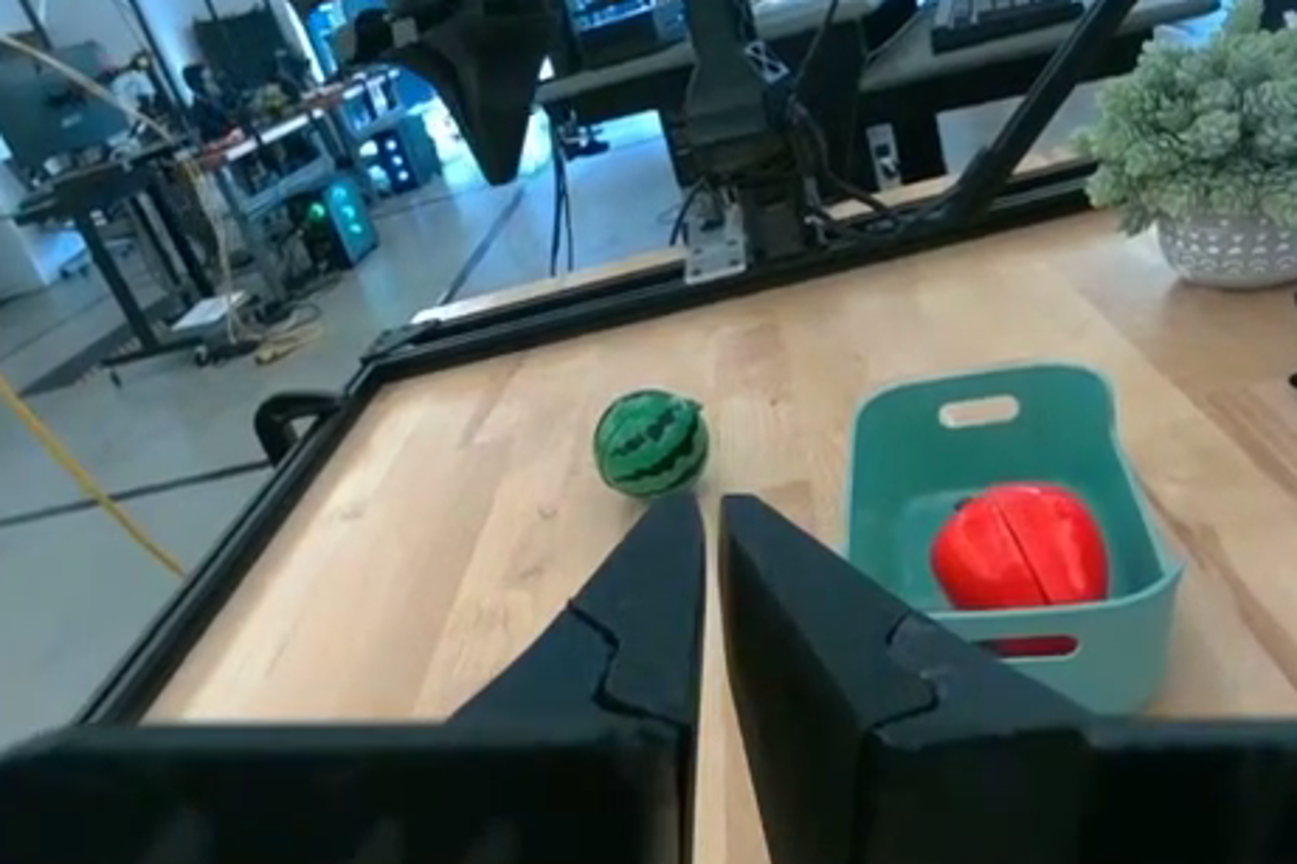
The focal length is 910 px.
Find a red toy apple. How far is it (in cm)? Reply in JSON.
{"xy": [1014, 553], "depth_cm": 30.9}
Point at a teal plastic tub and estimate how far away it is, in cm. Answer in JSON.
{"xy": [972, 432], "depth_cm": 41.5}
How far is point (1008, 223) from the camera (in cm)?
69.2
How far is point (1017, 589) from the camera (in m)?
0.304
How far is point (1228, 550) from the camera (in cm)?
34.4
